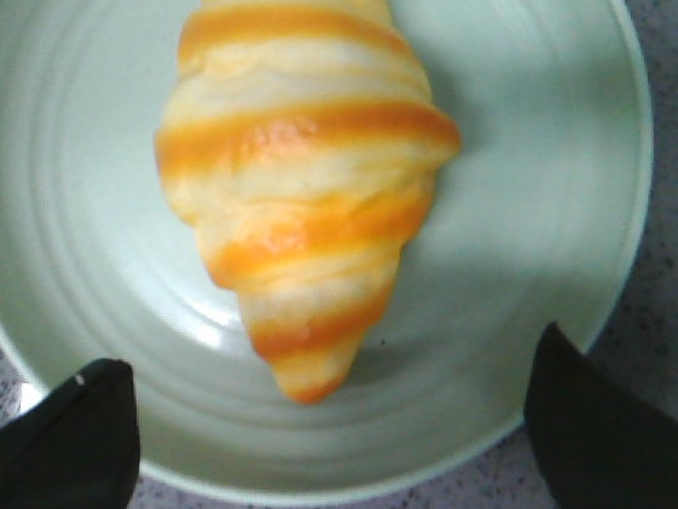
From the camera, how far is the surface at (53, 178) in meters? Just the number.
0.188

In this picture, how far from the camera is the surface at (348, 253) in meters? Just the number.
0.152

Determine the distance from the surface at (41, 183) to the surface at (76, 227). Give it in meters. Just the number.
0.017

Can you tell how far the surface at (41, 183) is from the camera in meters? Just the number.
0.186

